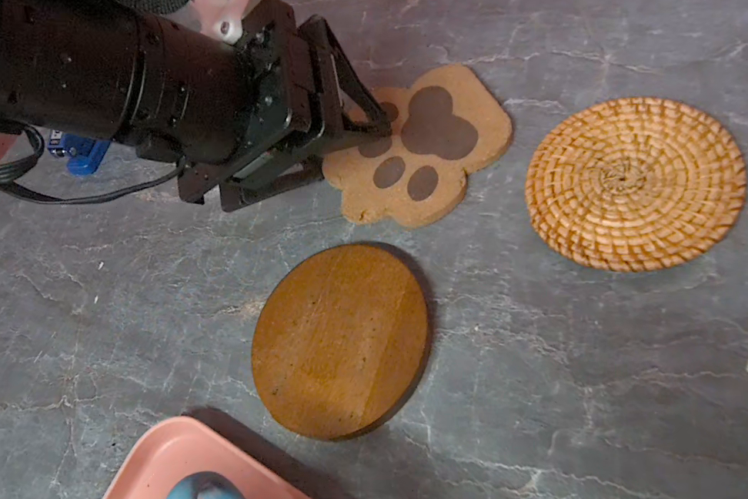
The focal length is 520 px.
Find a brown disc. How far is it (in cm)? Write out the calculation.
Position in the image: (342, 323)
Opposite edges: (340, 246), (340, 437)
Size in pixels = 437 - 246 = 191 px
Actual size ≈ 10.8 cm
Depth = focal length × actual size / size in pixels = 520 × 10.8 / 191 = 29.4 cm
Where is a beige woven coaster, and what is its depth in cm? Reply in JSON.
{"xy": [635, 182], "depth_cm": 27.7}
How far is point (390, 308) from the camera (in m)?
0.29
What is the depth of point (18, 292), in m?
0.44
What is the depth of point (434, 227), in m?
0.32
